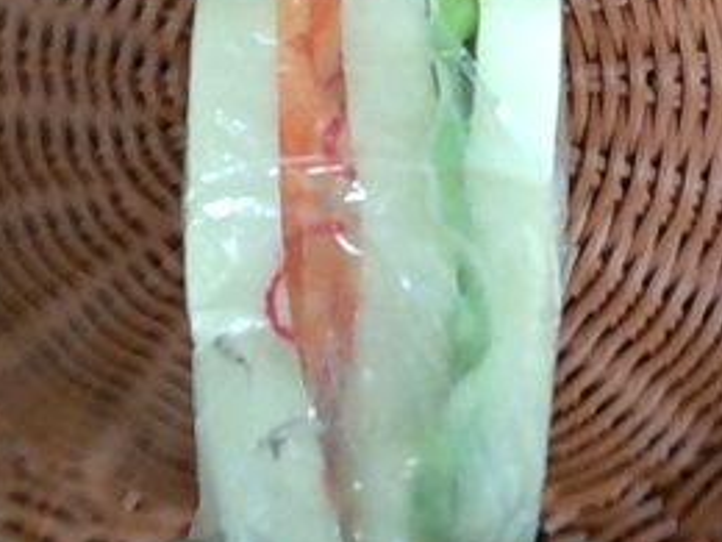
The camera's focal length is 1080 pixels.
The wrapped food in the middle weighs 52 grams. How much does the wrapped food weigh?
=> The wrapped food weighs 52 grams.
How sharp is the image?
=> Rather blurry and low in detail
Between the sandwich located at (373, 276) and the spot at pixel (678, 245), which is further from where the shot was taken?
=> The spot at pixel (678, 245).
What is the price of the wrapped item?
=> Can't tell from the photo
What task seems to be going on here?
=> Picking or placing wrapped food
